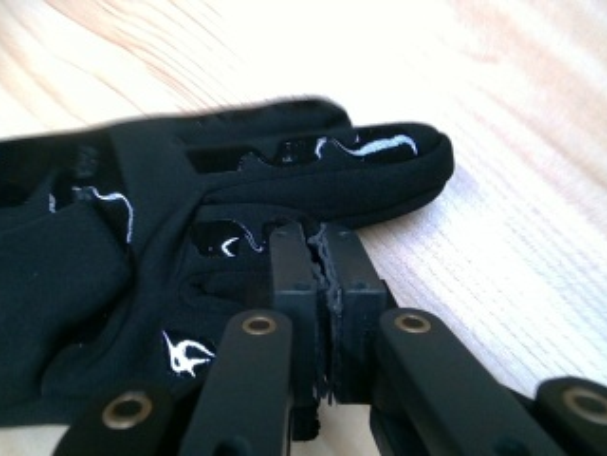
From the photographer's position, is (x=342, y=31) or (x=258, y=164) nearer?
(x=258, y=164)

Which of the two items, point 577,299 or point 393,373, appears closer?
point 393,373

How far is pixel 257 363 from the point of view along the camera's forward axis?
6.0 cm

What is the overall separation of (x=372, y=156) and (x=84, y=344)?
8.6cm

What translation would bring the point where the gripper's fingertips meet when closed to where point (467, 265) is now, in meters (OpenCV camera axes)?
(0.048, 0.005, 0.014)

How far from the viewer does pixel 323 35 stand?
15.2 centimetres

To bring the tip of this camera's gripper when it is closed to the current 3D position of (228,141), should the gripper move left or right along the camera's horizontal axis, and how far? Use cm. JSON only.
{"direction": "left", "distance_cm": 2.2}

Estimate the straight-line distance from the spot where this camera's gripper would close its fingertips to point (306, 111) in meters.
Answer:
0.04

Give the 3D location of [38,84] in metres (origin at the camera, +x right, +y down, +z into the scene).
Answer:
(-0.103, -0.056, 0.153)

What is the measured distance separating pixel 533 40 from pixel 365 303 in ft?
0.41

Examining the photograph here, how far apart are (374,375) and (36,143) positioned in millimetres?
114

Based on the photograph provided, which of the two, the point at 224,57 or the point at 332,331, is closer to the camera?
the point at 332,331

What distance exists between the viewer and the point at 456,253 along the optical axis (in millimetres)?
127

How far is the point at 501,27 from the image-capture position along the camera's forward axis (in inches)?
5.83

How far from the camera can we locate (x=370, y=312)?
0.250ft

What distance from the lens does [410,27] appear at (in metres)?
0.15

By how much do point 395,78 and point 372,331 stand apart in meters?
0.10

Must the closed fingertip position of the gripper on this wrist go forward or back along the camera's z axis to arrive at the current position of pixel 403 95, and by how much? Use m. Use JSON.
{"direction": "forward", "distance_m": 0.030}

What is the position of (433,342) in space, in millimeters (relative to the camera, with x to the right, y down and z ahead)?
(20, 18, 66)

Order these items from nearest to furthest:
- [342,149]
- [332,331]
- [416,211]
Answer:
1. [332,331]
2. [342,149]
3. [416,211]

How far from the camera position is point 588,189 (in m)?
0.13

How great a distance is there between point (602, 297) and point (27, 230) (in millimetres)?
158

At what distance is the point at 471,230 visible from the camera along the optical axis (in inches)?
5.08

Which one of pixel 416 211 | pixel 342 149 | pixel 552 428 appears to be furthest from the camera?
pixel 416 211

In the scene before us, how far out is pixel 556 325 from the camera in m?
0.12

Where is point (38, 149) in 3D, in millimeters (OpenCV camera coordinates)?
(-79, -23, 117)

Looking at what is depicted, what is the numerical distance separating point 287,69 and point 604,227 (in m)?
0.11
